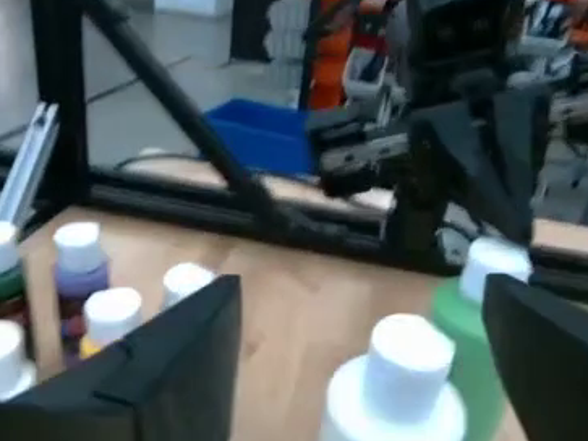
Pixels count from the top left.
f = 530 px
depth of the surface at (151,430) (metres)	0.063
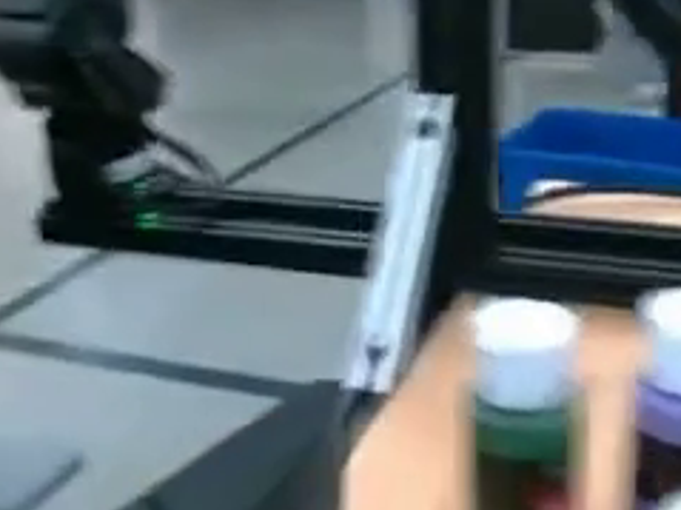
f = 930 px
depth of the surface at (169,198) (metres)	0.602
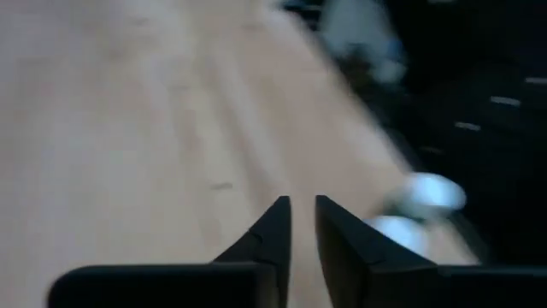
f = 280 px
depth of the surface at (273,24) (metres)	0.461
